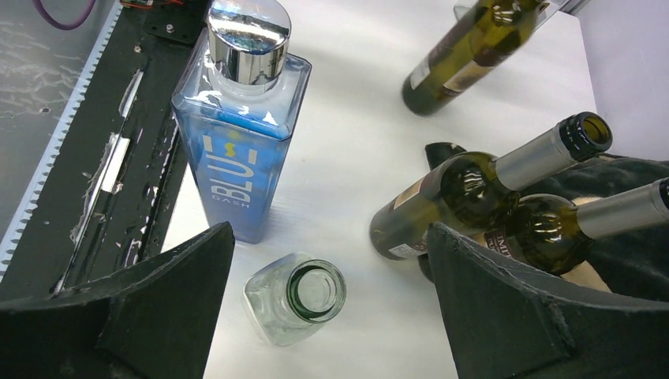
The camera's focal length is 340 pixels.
Robot self-check: advance 50 centimetres in gripper direction; still short of the wine bottle at pixel (493, 29)?
=> nope
lateral delta fingertips to the wine bottle at pixel (493, 29)
A rough figure will do.
=> Something like 18 centimetres to the right.
